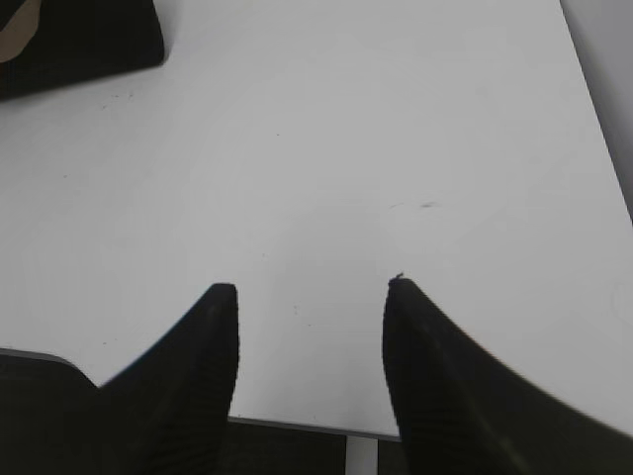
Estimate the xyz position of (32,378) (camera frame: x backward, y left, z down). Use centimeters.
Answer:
(-29.1, 17.0, 9.5)

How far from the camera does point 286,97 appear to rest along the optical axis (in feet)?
1.454

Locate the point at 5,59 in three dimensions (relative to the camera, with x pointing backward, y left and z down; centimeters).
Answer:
(-37.1, 23.8, -12.1)

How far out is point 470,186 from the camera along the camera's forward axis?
0.404 metres

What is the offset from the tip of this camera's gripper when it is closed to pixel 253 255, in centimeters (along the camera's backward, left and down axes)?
(-22.8, 4.6, 0.1)

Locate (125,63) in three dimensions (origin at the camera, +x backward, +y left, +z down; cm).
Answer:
(-43.0, 17.0, -13.7)

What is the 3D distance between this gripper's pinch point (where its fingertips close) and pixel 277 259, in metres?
0.230

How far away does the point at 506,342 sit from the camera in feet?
1.081

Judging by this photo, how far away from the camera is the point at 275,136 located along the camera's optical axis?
16.38 inches

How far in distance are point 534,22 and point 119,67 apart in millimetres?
438

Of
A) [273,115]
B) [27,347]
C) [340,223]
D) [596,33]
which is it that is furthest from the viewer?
[596,33]

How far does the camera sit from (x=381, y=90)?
1.508 feet

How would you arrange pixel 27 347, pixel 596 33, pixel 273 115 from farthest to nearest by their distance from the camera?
pixel 596 33 > pixel 273 115 > pixel 27 347

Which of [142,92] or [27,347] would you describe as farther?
[142,92]

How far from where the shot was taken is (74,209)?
1.174 ft

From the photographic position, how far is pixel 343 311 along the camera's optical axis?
331 mm

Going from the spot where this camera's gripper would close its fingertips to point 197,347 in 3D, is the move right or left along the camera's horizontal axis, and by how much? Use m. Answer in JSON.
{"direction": "left", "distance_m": 0.020}

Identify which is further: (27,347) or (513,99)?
(513,99)

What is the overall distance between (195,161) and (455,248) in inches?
8.50

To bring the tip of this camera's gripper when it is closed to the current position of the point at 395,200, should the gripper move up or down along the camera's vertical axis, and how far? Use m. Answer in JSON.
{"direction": "up", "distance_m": 0.041}

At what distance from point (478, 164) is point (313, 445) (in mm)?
261

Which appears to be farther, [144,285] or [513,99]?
[513,99]

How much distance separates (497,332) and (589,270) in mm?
97

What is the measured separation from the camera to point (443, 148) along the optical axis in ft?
1.395

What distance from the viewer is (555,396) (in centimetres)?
31.2

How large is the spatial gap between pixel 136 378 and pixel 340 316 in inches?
10.21

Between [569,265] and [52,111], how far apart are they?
0.431 meters
